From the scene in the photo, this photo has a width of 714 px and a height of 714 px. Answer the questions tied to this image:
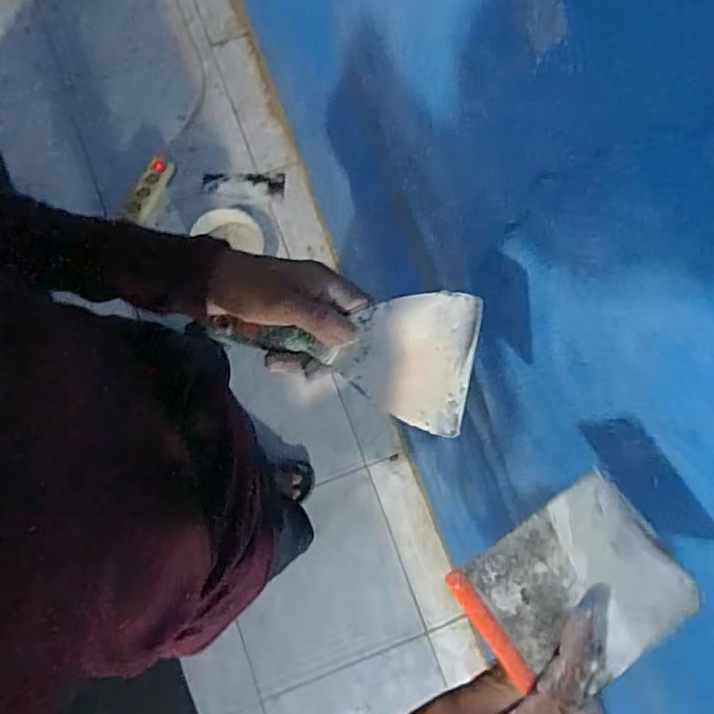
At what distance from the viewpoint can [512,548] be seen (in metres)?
0.32

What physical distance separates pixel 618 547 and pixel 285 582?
1.32 metres

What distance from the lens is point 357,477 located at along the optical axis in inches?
57.87

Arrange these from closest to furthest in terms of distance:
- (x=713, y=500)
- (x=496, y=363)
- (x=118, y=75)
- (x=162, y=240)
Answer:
(x=713, y=500) < (x=162, y=240) < (x=496, y=363) < (x=118, y=75)

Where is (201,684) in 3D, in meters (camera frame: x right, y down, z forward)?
(-0.363, 0.764, 1.437)

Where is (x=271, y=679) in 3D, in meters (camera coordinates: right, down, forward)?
(-0.199, 0.745, 1.425)

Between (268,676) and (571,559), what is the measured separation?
132.0 centimetres

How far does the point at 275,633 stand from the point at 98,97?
153.1 cm

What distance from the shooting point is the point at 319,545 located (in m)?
1.48

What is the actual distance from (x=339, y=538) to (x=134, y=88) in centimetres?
135.9

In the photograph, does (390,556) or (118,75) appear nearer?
(390,556)

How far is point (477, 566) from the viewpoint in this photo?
0.32 m

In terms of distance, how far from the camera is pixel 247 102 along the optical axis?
1684 millimetres

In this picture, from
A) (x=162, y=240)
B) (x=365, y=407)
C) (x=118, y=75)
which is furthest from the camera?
(x=118, y=75)

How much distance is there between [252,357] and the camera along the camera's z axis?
1.47 metres

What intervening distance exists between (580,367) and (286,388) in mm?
1100

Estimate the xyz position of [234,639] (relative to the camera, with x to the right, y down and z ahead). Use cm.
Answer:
(-29.6, 68.3, 148.9)

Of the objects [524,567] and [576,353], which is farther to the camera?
[576,353]

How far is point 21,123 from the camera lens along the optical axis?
5.663 feet

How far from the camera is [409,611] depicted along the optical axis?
1.43 meters

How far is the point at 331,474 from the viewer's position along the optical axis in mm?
1471

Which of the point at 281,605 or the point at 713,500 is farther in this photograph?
the point at 281,605

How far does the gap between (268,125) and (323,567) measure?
45.72 inches
